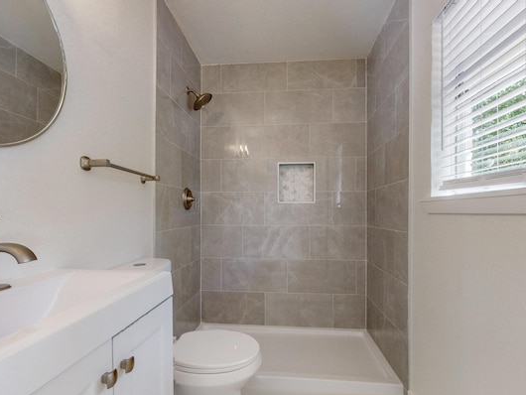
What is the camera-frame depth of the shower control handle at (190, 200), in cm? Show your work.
Opposite edges: (187, 187), (189, 210)
Physical size parallel to the image plane ≈ 16.6 cm
Apparent size = √((189 - 187)² + (210 - 187)²) = 23 px
Focal length ≈ 300 px
Depth = focal length × physical size / apparent size = 300 × 16.6 / 23 = 216.5 cm
